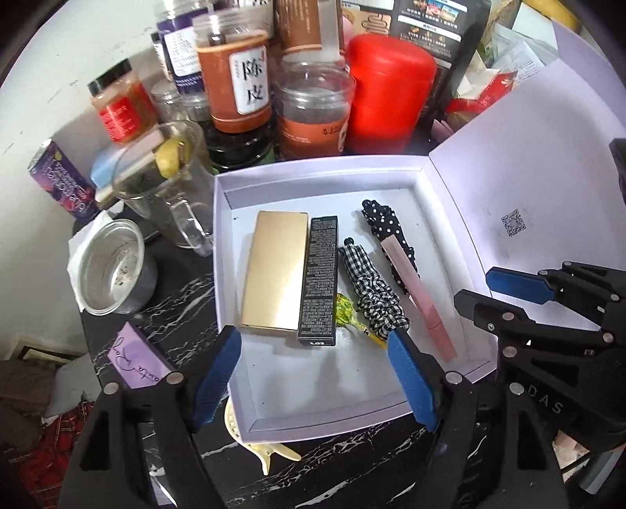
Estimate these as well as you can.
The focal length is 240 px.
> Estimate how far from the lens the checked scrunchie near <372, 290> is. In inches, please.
around 7.8 inches
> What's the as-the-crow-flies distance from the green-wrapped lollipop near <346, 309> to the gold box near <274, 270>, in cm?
around 6.5 centimeters
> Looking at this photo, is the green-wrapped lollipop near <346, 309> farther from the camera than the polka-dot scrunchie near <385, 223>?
no
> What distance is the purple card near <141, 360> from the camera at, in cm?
around 17.2 centimeters
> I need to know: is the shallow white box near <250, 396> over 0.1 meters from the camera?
yes
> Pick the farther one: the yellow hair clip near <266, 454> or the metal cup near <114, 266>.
the metal cup
